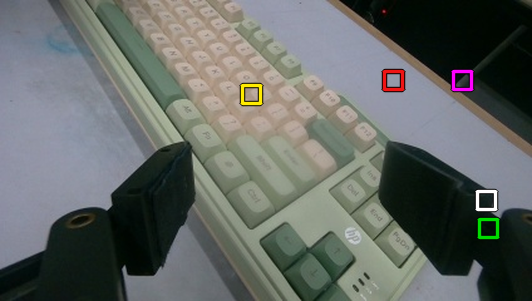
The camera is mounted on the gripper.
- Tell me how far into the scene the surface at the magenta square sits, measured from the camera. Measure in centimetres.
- about 139.8 cm
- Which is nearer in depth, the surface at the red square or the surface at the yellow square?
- the surface at the yellow square
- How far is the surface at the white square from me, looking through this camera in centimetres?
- about 6.6 cm
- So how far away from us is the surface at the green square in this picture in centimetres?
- about 6.6 cm
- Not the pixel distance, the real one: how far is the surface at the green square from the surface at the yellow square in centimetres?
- about 15.8 cm
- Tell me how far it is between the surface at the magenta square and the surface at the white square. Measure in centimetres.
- about 168.5 cm
